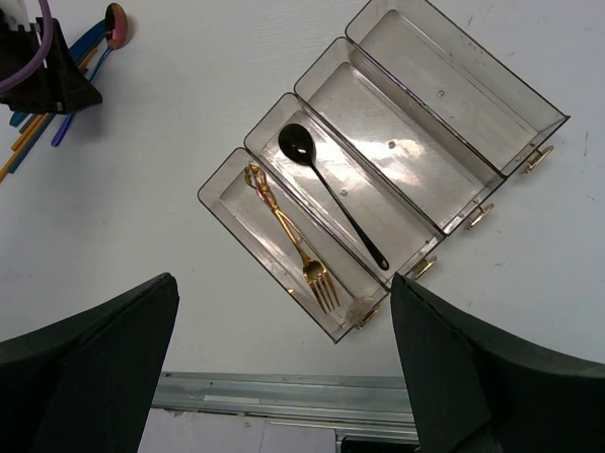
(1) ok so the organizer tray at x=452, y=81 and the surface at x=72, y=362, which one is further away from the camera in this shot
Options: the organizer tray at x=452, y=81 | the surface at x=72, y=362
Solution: the organizer tray at x=452, y=81
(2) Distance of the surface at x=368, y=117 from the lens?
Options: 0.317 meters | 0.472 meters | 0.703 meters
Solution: 0.472 meters
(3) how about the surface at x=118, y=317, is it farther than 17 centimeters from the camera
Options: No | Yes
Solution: No
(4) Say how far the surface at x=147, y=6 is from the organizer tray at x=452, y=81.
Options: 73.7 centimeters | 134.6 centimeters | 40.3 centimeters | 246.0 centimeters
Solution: 40.3 centimeters
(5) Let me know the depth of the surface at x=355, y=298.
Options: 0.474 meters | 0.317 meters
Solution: 0.474 meters
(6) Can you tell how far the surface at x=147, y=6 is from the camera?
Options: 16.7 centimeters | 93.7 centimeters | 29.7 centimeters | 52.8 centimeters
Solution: 52.8 centimeters
